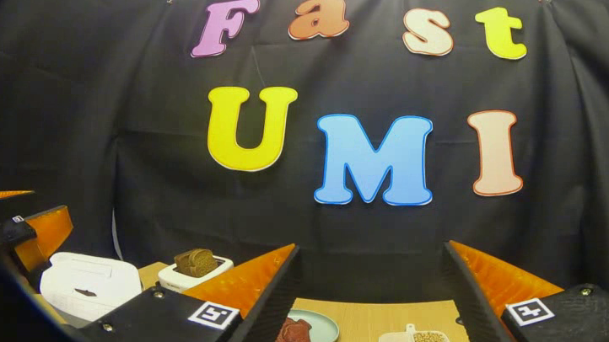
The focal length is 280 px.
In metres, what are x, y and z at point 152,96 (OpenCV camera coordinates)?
(-0.639, -0.301, 0.936)

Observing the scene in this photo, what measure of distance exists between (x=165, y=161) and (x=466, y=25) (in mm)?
1227

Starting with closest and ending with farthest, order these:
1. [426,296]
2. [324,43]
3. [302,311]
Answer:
[302,311], [426,296], [324,43]

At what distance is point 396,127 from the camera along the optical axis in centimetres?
74.4

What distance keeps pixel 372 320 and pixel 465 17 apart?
116.3cm

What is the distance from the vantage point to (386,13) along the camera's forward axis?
0.768m

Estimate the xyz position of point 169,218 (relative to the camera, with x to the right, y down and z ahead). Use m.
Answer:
(-0.498, 0.209, 0.889)

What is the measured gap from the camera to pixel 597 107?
0.420 meters

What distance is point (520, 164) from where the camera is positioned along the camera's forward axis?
63.6 centimetres

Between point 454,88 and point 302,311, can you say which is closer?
point 302,311

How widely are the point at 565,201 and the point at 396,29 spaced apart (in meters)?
0.863

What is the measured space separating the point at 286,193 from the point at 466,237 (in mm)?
562

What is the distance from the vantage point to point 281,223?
0.813 metres

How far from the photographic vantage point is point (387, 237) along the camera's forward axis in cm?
74.0

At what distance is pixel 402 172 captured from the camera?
0.736m

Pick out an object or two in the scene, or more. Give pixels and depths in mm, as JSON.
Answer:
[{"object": "green plate", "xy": [308, 332], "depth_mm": 537}]

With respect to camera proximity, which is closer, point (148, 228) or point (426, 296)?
point (426, 296)

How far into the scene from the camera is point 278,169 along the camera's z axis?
820 millimetres
